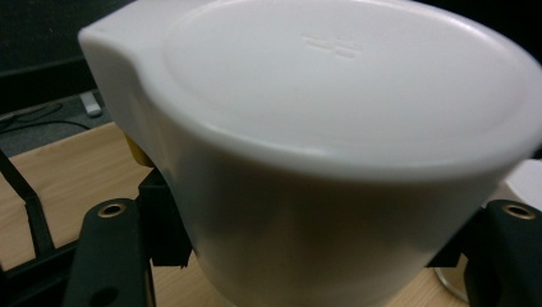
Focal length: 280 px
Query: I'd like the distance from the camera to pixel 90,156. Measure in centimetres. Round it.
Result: approx. 33 centimetres
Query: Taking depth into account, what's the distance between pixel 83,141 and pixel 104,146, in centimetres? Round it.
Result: approx. 3 centimetres
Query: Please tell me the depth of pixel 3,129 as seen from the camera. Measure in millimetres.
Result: approx. 1386 millimetres
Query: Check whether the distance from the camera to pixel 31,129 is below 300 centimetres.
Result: yes
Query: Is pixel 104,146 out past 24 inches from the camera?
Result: no
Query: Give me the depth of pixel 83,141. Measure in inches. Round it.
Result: approx. 14 inches
